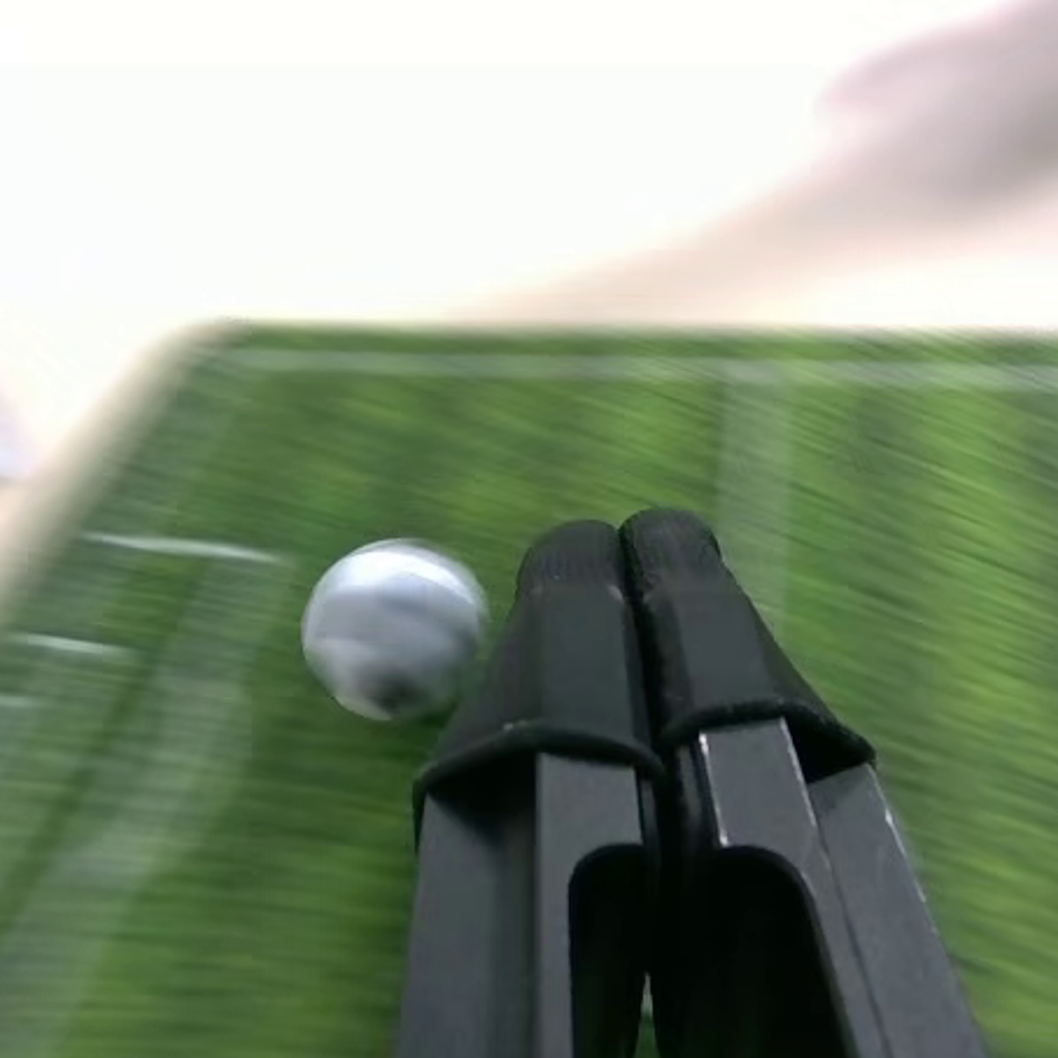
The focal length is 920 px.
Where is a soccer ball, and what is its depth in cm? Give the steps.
Position in the image: (397, 614)
Opposite edges: (352, 708), (431, 550)
Apparent size = √((431 - 352)² + (708 - 550)²) = 177 px
True size ≈ 2.4 cm
Distance from the camera = focal length · true size / apparent size = 920 · 2.4 / 177 = 12.5 cm
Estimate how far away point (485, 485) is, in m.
0.159
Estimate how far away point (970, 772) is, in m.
0.112
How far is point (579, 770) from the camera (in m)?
0.062
